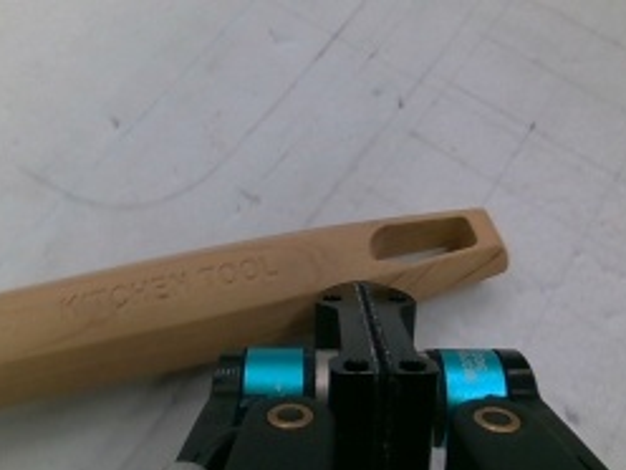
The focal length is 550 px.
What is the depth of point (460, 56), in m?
0.14
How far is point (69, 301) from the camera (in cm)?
9.8
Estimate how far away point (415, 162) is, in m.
0.13
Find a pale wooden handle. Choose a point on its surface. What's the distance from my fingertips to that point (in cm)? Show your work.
Where the fingertips would meet: pixel (355, 339), depth: about 11.4 cm
Pale wooden handle: pixel (165, 317), depth: about 10.0 cm
Forward = object depth - fingertip depth = 10.0 - 11.4 = -1.4 cm
Right of the fingertips: about -3.6 cm
Down from the fingertips: about -0.5 cm
Straight-line distance = sqrt(forward^2 + right^2 + down^2) = sqrt((-1.4)^2 + (-3.6)^2 + (-0.5)^2) = 3.9 cm
